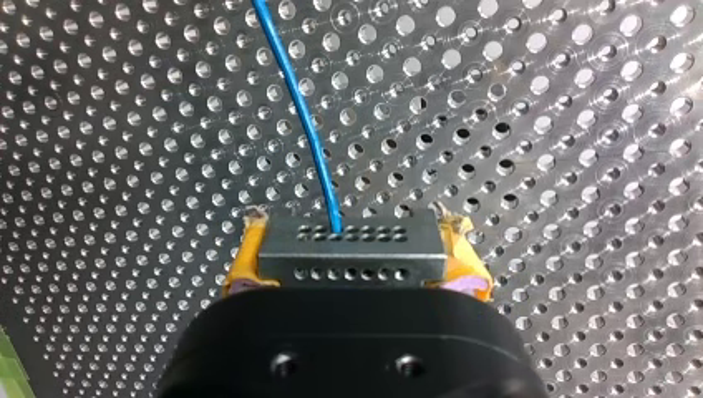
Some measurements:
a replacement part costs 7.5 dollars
**Question:** In this image, which is closer: the grey connector at (349, 249) or the point at (433, 160)? Answer in a sentence.
**Answer:** The grey connector at (349, 249) and the point at (433, 160) differ in depth, and the closer of them is the grey connector at (349, 249).

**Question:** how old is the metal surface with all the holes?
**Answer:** i can't tell its age from the photo.

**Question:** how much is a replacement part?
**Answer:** 7.5 dollars

**Question:** How far is the point at (458, 92) from me, looking through this camera, in mm? Answer in a sentence.
**Answer:** The photo places the point at (458, 92) at a depth of 282 mm.

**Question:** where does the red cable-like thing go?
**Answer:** it's blue, not red, and it goes to the grey block

**Question:** Camera distance of the point at (516, 228), in mm? Answer in a sentence.
**Answer:** The distance between the lens and the point at (516, 228) is 306 mm.

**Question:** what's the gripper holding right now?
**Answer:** a grey block with rows of holes

**Question:** Which one is closer to the lens, the point at (571, 20) or the point at (360, 141), in this image? Answer in a sentence.
**Answer:** Out of the point at (571, 20) and the point at (360, 141), closest to the camera is the point at (571, 20).

